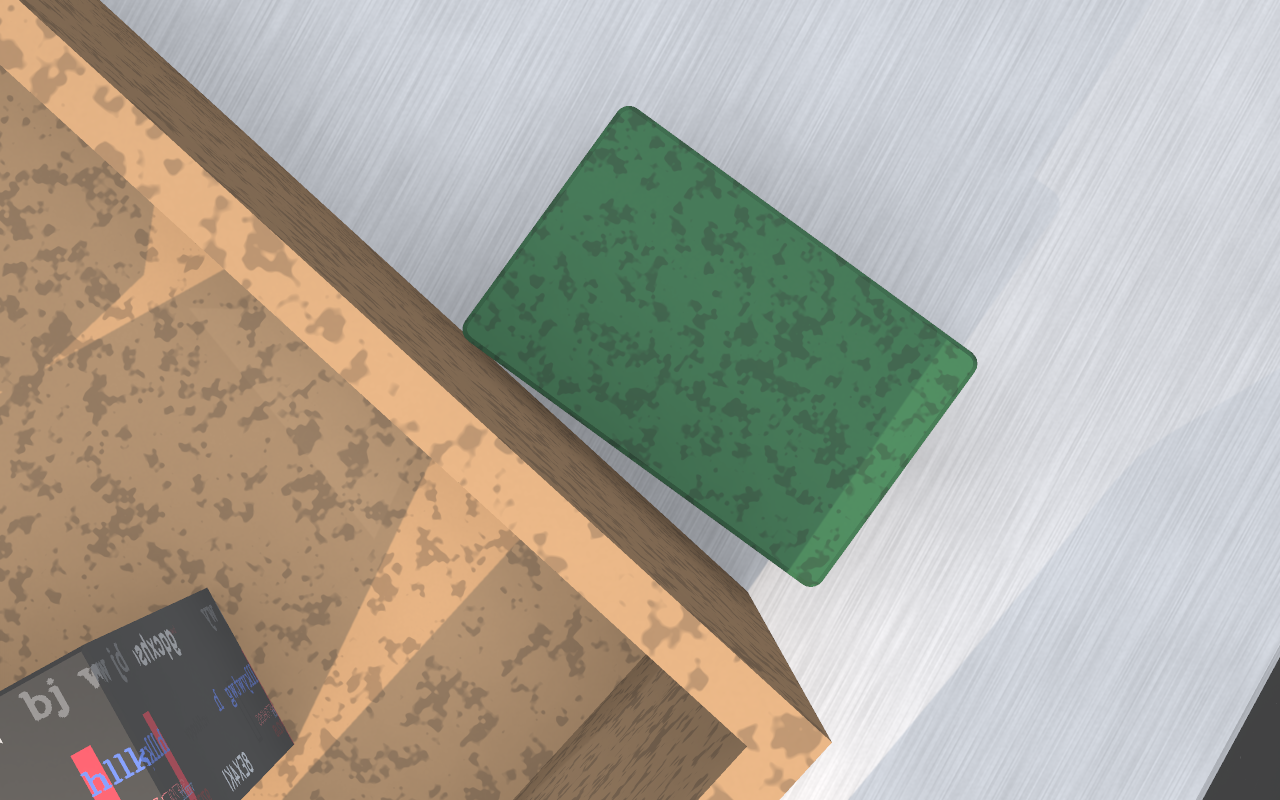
Question: quick q: the sponge at (719, 346) farther from cam than the spot at (102, 750)? Reply YES or NO.
Answer: YES.

Question: please estimate depth for the spot at (633, 46)
Answer: Roughly 0.397 meters.

Question: Looking at this photo, what's the depth of the spot at (214, 303)?
Answer: Roughly 0.394 meters.

Question: Where along the depth axis is the spot at (191, 775), counting from the camera?
Answer: Roughly 0.321 meters.

